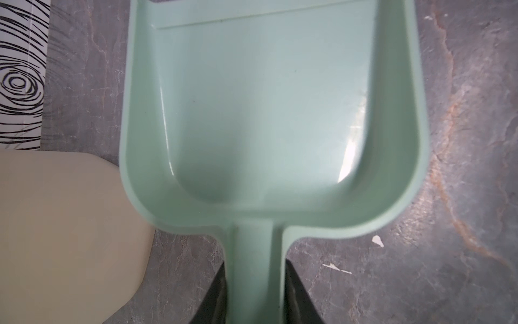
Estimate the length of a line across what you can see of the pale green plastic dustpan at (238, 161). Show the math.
Actual size ≈ 13.5 cm
Opposite edges: (120, 161), (427, 161)
Size in pixels = 427 - 120 = 307 px
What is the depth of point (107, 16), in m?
0.26
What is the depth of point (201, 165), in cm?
11.4
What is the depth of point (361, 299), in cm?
16.8
